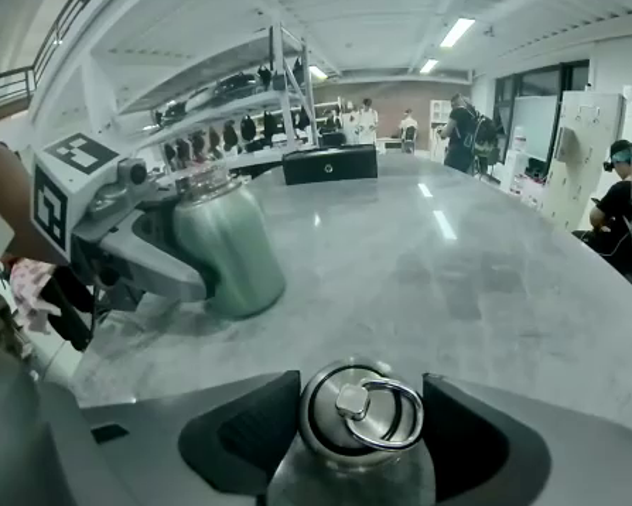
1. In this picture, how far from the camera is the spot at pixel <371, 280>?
195 millimetres from the camera.
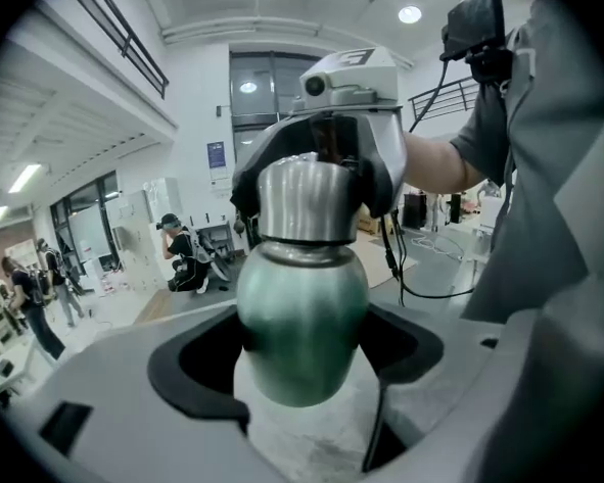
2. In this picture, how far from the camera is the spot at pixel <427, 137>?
3053 millimetres from the camera.
